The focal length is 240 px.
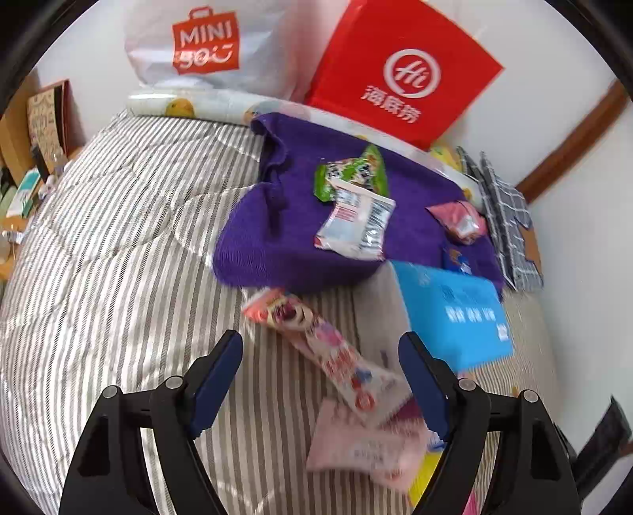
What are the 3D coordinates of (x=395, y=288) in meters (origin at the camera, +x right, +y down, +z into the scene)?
(0.050, 0.012, 0.158)

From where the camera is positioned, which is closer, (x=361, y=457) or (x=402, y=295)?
(x=361, y=457)

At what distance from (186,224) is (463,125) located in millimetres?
583

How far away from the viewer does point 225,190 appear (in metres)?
0.212

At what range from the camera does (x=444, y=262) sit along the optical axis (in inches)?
10.76

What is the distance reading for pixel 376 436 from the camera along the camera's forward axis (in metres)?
0.124

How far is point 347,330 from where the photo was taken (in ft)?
0.623

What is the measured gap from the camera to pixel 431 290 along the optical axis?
0.530 feet

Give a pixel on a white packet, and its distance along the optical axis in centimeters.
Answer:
(356,222), 21.3 centimeters

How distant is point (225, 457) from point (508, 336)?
267mm

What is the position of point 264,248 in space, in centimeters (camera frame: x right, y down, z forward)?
(-3.7, -1.4, 15.4)

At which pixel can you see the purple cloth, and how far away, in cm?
[269,241], 15.7 cm

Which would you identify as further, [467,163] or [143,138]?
[467,163]

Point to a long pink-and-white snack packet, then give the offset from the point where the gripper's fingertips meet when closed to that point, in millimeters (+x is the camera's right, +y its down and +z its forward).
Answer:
(328, 349), offset (5, 15, 17)

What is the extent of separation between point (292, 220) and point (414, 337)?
0.510 ft

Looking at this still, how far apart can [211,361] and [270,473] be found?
102 mm

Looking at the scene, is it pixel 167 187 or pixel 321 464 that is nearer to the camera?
pixel 321 464

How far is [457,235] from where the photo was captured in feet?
0.930

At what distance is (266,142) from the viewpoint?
21.8cm

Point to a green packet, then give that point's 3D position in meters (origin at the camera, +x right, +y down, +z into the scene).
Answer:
[352, 172], at (0.030, -0.096, 0.225)

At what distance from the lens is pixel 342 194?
21.2cm
